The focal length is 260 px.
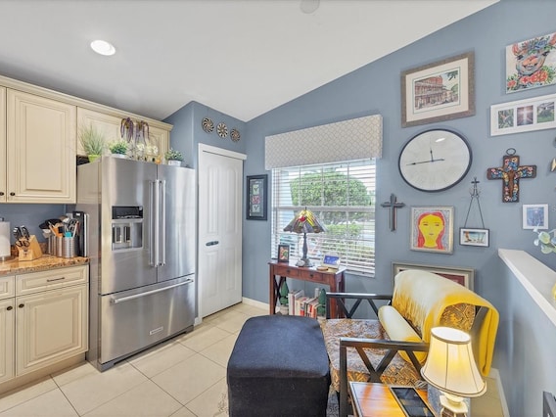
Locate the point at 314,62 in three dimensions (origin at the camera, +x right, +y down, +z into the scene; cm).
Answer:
(36, -143, 259)

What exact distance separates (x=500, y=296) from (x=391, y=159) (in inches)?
57.1

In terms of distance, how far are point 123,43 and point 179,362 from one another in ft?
9.07

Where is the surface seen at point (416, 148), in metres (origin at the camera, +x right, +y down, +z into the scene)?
(1.29, -0.56, 2.49)

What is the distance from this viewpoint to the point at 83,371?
2.23 m

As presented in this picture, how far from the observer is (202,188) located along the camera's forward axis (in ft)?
10.5

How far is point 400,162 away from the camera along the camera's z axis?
257 centimetres

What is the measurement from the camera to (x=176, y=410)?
183cm

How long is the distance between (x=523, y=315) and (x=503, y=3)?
236cm

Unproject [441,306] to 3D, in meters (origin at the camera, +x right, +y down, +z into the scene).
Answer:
(0.92, 0.55, 1.51)

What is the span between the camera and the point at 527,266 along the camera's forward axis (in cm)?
156

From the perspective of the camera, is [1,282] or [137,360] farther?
[137,360]

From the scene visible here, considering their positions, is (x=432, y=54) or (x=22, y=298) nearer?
(x=22, y=298)

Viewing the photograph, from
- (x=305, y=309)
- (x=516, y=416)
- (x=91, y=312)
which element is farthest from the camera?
(x=305, y=309)

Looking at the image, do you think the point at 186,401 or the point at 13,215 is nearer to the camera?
the point at 186,401

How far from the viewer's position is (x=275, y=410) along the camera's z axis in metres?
1.52

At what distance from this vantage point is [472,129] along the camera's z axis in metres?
2.27

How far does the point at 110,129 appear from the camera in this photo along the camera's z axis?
273 cm

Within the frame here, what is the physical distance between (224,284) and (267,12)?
301cm

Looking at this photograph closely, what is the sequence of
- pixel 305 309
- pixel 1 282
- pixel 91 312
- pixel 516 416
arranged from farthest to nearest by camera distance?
pixel 305 309 → pixel 91 312 → pixel 1 282 → pixel 516 416

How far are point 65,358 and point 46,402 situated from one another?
0.39 m

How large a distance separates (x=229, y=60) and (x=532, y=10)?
242cm

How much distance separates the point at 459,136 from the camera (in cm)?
230
